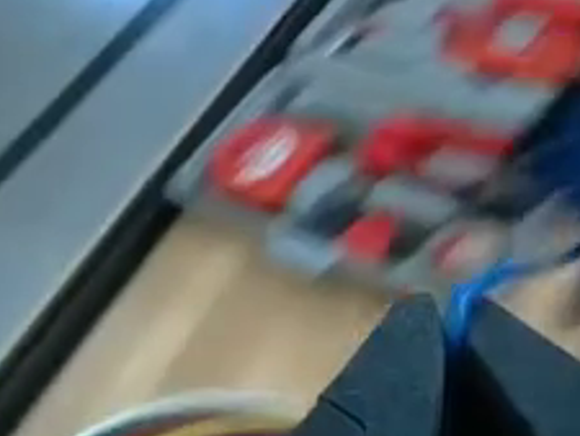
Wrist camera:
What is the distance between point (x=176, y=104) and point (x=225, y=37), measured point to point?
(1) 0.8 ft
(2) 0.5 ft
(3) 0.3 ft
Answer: (1) 0.8 ft
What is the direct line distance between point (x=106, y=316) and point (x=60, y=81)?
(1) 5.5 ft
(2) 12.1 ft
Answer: (1) 5.5 ft
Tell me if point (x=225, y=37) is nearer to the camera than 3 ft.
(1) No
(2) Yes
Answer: (1) No
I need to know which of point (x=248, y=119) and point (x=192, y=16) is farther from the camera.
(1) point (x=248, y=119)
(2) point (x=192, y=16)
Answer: (2) point (x=192, y=16)
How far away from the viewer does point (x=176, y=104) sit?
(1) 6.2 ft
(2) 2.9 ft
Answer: (1) 6.2 ft
